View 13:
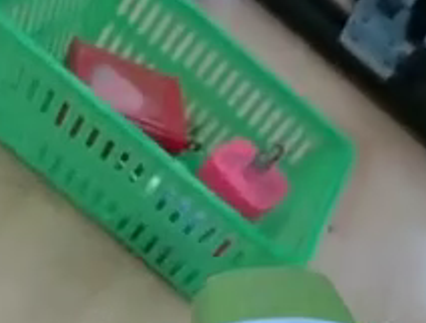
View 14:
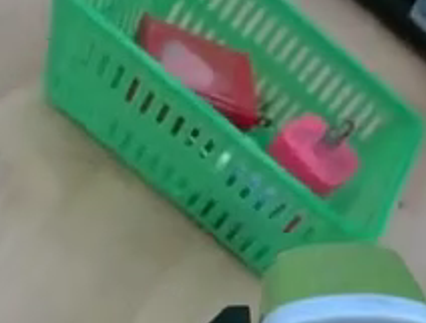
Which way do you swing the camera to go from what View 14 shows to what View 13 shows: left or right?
Right

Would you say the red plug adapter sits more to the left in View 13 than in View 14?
Yes

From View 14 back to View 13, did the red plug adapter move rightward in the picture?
No

